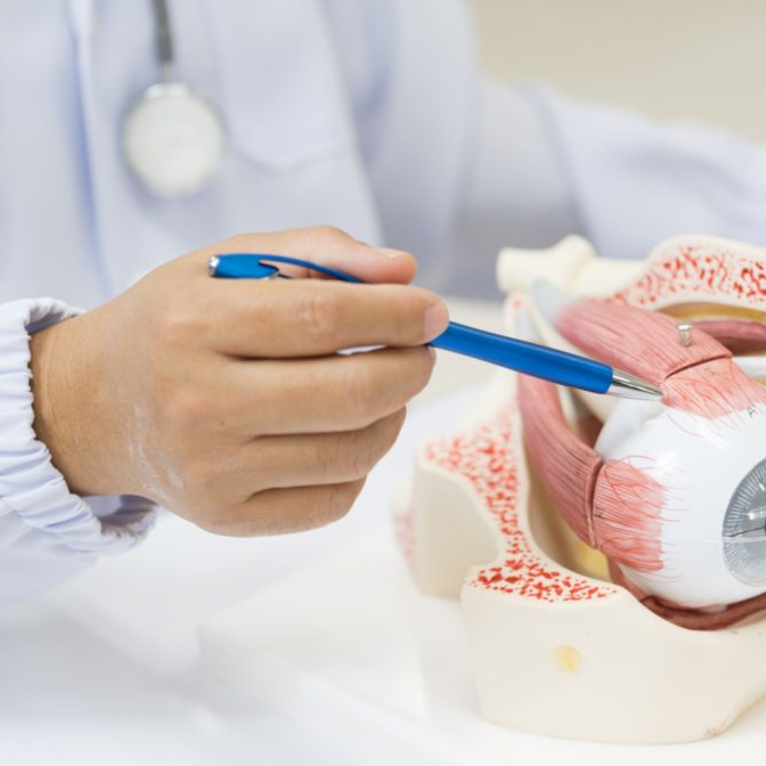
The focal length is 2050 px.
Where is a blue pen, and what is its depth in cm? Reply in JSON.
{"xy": [467, 336], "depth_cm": 59.6}
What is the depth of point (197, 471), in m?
0.593
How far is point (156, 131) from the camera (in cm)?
83.6
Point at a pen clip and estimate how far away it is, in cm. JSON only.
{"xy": [265, 267], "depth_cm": 59.5}
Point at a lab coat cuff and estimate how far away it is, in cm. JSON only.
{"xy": [22, 443], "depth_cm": 61.8}
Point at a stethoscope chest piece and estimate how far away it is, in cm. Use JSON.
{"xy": [173, 139], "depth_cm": 84.3}
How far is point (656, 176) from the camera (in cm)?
103.9
